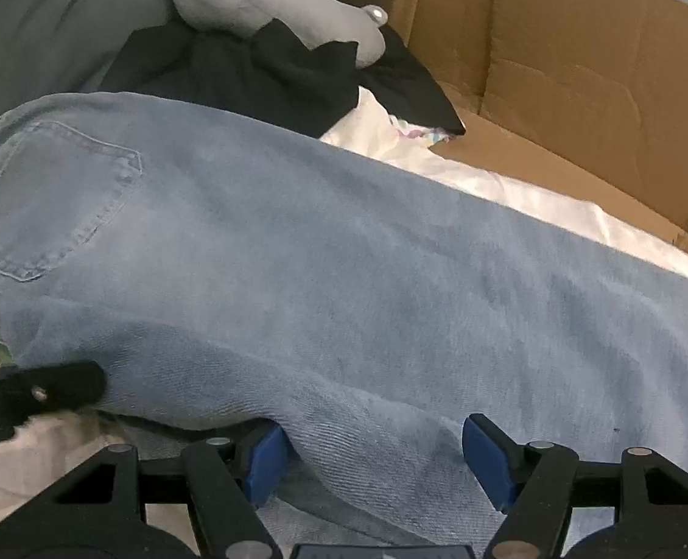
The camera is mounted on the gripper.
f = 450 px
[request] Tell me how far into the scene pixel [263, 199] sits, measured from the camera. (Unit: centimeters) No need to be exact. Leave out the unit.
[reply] 31
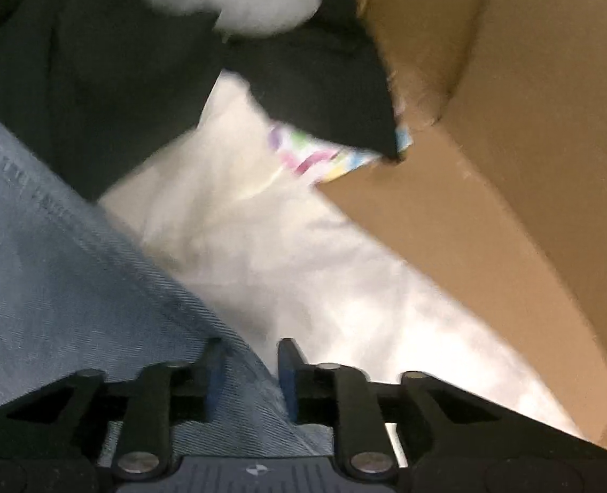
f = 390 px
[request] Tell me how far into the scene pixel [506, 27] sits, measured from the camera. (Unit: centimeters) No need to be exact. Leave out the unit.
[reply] 23
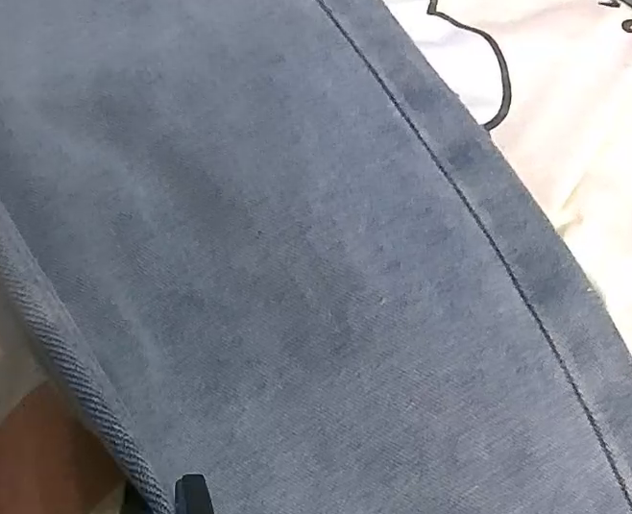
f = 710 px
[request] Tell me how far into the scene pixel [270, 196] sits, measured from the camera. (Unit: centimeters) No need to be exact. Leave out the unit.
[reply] 26
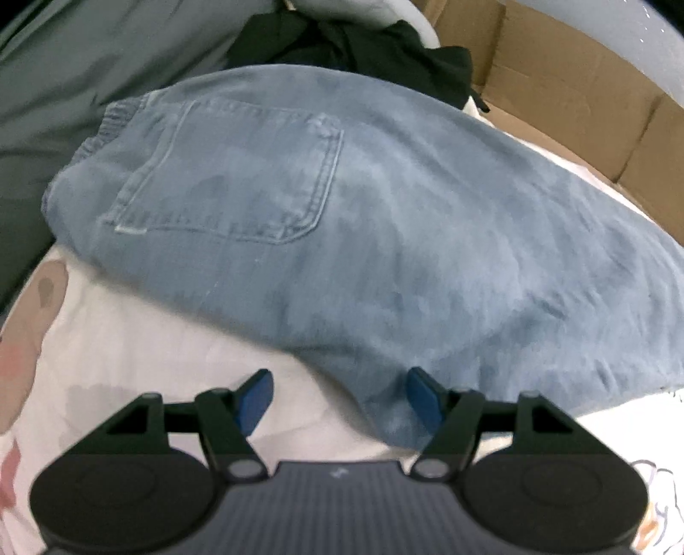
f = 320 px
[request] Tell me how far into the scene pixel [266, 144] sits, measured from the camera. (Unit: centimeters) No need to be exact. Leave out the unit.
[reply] 21
